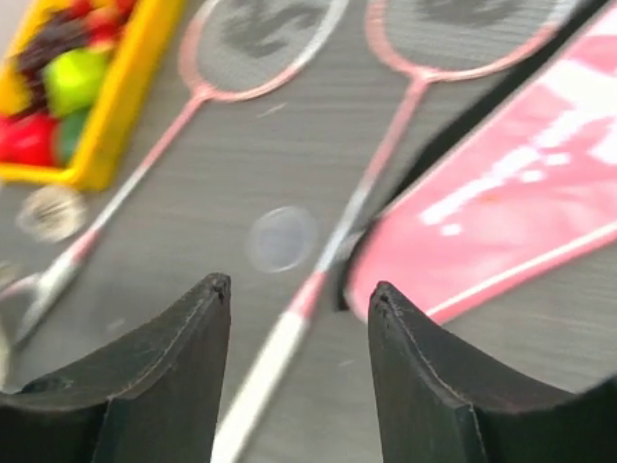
Point <91, 205> lies at roughly 0.663 metres from the camera.
The camera's distance to point <17, 448> comes out to 0.048 metres.
From the lens, point <495, 303> is about 0.426 metres away.
The distance from the camera to point <271, 444> is 0.461 metres.
The estimated depth of point <376, 192> from the camera is 0.506 metres.
From the camera's viewpoint, the farther of point <508, 311> and point <410, 140> is point <410, 140>.
